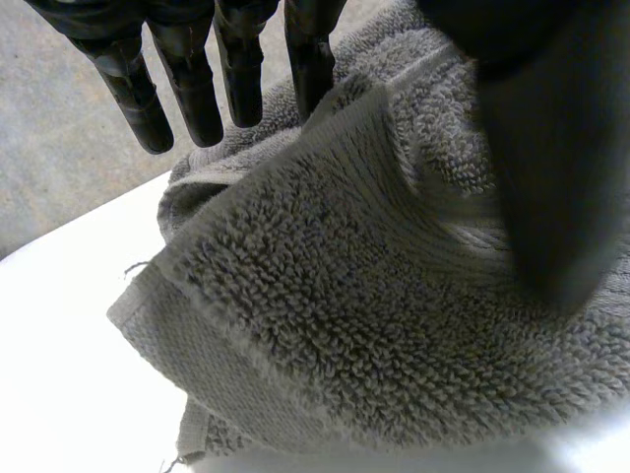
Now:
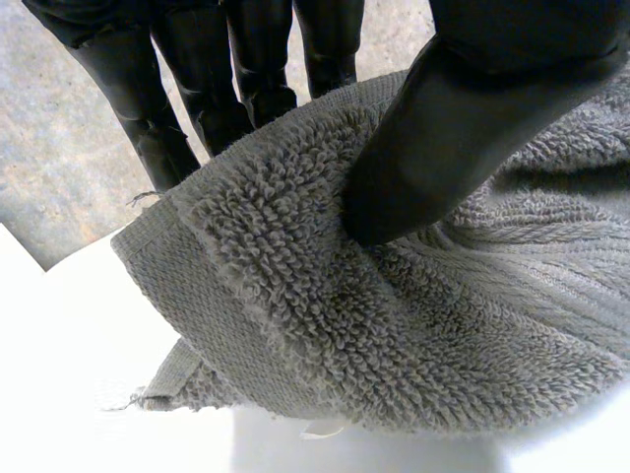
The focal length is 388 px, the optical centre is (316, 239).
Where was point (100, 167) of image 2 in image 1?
[55, 149]
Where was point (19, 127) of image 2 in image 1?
out of view
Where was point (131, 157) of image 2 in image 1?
[89, 139]
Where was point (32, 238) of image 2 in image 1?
out of view
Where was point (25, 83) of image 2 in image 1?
out of view
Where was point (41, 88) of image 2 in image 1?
out of view
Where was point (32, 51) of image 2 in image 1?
out of view
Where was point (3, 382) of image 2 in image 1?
out of view
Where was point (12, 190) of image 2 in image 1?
out of view
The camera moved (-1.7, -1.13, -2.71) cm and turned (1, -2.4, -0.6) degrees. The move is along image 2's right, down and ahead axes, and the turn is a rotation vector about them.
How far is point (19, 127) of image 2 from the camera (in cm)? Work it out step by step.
In image 1: out of view, so can't triangulate
Depth by eye ≈ 55.5 cm
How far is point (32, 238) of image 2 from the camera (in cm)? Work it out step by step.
In image 1: out of view, so can't triangulate
Depth by eye ≈ 61.0 cm
